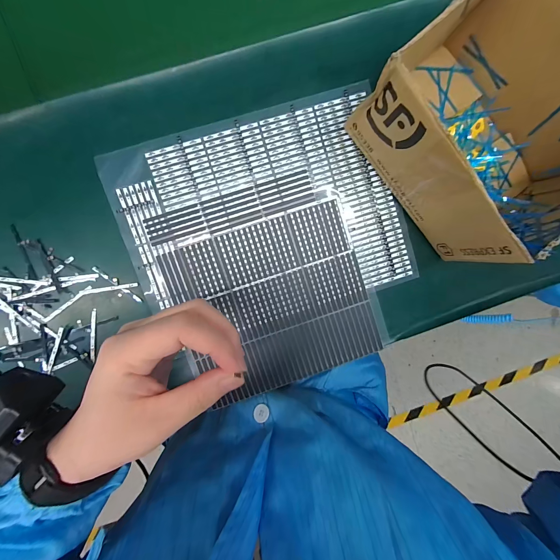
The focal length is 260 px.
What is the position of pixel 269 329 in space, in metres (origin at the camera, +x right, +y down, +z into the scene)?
(-0.012, 0.057, 0.298)

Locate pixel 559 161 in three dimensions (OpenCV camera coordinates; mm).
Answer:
(291, -124, 270)

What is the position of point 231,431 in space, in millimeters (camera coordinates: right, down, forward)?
(-57, 175, 300)

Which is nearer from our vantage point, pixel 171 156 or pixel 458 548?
pixel 458 548

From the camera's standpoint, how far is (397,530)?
0.184 m

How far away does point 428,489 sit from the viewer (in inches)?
8.64

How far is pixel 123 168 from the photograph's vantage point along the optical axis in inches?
10.65

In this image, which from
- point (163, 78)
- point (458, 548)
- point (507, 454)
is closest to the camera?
point (458, 548)

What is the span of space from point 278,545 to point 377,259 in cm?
27.4

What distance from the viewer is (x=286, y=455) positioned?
9.68 inches

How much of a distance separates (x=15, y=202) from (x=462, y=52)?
49.9cm

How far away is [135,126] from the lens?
0.271 m

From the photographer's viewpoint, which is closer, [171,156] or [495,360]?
[171,156]

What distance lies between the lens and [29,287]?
27.0cm

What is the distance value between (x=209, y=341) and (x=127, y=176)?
0.743ft

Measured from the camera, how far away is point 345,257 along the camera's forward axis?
29.9 cm

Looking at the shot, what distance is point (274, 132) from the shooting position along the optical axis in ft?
0.924

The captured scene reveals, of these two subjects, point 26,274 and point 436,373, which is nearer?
point 26,274

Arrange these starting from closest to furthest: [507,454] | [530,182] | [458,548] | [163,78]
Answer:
[458,548], [163,78], [530,182], [507,454]

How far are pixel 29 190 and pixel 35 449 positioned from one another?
25.5 cm

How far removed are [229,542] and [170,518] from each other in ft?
0.182

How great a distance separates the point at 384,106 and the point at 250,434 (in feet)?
1.149

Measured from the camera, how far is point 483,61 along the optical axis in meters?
0.267
